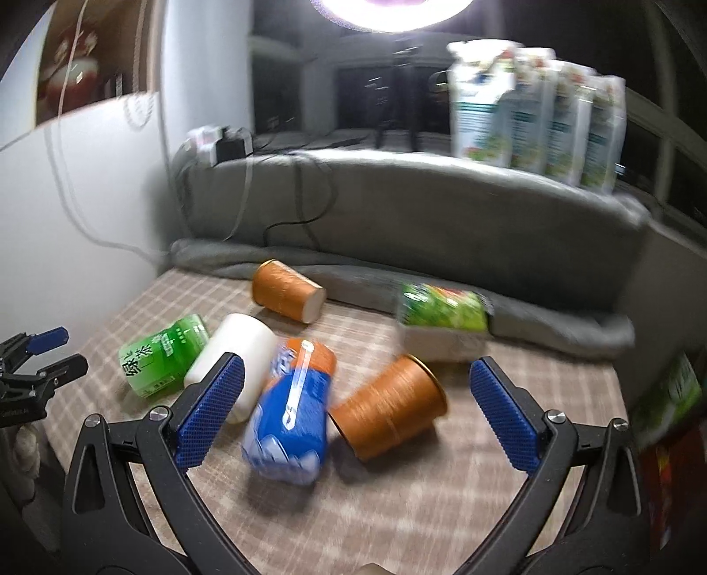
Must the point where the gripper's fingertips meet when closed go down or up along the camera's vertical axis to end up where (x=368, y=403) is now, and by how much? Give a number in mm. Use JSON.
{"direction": "down", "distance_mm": 61}

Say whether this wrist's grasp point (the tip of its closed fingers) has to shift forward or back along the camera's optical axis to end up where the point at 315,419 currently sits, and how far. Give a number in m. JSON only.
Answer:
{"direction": "forward", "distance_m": 0.061}

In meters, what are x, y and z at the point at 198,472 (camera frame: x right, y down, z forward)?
(-0.148, 0.181, 0.175)

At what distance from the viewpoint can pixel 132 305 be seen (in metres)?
0.388

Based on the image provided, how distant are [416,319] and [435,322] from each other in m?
0.019

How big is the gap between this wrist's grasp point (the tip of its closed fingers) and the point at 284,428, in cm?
9.7

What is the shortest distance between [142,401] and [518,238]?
51.1 cm

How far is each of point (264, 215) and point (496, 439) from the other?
17.64 inches

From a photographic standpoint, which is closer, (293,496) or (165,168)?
(293,496)

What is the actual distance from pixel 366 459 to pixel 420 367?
0.320ft

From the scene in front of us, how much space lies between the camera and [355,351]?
0.321m

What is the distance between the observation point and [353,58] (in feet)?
2.820

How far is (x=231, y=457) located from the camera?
196mm

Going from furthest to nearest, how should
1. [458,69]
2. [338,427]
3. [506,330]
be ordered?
1. [458,69]
2. [506,330]
3. [338,427]

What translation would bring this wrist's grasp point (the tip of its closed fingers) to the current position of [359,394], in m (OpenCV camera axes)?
(0.002, 0.058, 0.082)

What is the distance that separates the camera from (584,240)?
25.8 cm

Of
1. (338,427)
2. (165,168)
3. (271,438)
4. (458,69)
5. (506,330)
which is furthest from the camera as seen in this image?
(165,168)

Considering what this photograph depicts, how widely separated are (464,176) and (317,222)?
0.217m

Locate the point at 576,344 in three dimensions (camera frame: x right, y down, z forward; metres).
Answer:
(0.285, 0.084, 0.258)

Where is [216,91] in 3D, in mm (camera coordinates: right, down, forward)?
(-363, -488, 514)

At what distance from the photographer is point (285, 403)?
0.190m

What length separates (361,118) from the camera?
103.9 centimetres

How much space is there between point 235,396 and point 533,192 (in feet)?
1.143

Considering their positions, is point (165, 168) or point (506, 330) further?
point (165, 168)

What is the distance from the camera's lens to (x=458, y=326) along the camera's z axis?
0.832ft

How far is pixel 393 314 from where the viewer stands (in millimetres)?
371

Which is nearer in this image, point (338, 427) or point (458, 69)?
point (338, 427)
